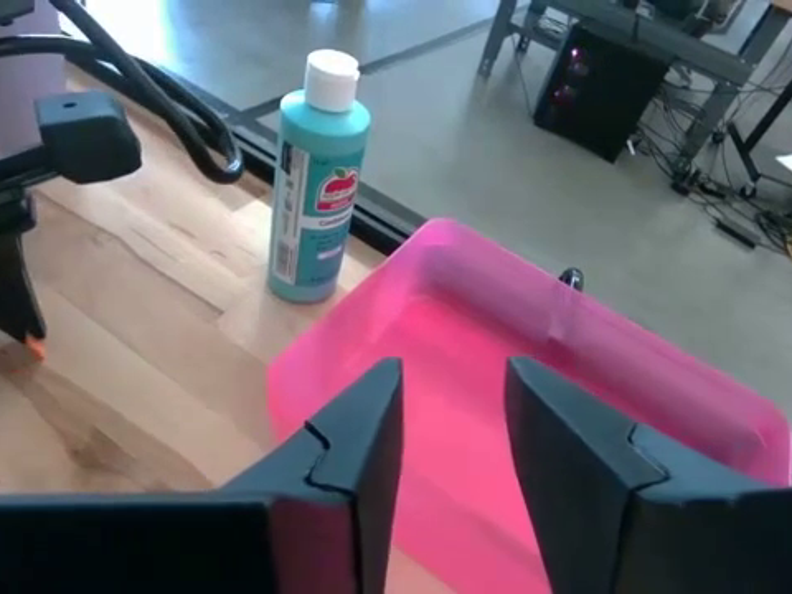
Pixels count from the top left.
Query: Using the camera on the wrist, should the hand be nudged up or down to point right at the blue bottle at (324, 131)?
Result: up
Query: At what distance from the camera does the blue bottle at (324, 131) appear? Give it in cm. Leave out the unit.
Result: 28.3
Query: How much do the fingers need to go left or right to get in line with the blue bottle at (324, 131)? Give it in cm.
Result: 5.9 left
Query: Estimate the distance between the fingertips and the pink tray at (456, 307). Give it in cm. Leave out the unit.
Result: 29.1
